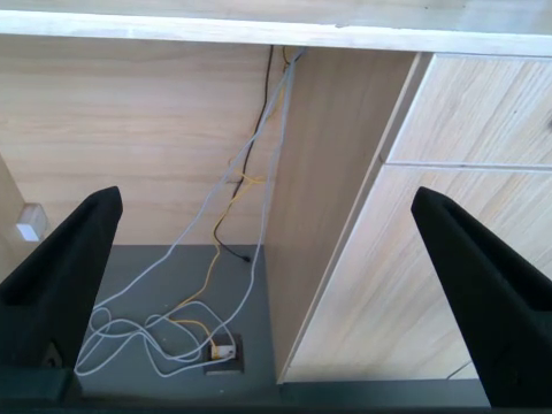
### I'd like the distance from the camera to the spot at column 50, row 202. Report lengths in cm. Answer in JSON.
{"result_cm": 116.2}

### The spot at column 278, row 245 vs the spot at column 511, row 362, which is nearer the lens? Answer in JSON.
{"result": "spot at column 511, row 362"}

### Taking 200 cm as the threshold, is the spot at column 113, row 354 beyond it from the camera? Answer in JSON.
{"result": false}

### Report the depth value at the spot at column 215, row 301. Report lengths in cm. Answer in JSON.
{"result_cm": 123.8}

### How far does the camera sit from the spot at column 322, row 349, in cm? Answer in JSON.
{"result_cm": 84.8}

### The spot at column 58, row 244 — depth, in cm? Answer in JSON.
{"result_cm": 9.6}

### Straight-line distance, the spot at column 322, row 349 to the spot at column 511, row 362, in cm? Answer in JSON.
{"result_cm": 80.7}

